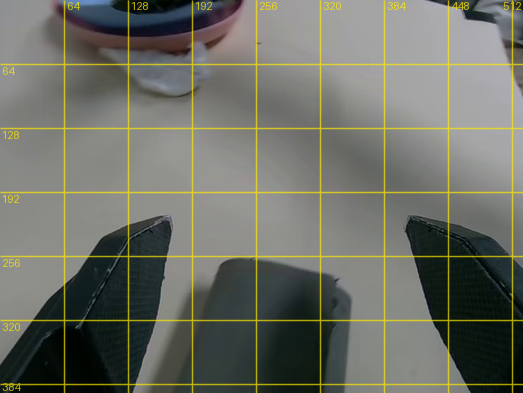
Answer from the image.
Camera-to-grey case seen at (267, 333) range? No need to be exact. Along the camera's viewing axis, the grey case seen at (267, 333) is 13 cm out.
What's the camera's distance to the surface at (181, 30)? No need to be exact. Along the camera's viewing axis, the surface at (181, 30) is 29 cm out.
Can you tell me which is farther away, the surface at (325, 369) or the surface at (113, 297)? Between the surface at (325, 369) and the surface at (113, 297), the greater distance from the camera belongs to the surface at (325, 369).
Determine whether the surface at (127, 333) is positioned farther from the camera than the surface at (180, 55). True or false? False.
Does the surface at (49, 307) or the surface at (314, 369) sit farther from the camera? In this photo, of the surface at (49, 307) and the surface at (314, 369), the more distant one is the surface at (314, 369).
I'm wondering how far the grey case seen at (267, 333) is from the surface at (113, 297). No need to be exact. The segment joining the surface at (113, 297) and the grey case seen at (267, 333) has a length of 8 cm.
